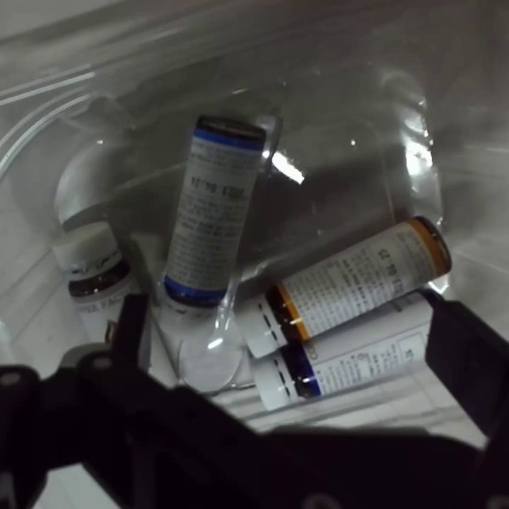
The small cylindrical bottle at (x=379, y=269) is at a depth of 181 millimeters.
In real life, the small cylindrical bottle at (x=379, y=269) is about 77 millimeters long.
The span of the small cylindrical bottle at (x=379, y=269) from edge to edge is 23 millimeters.
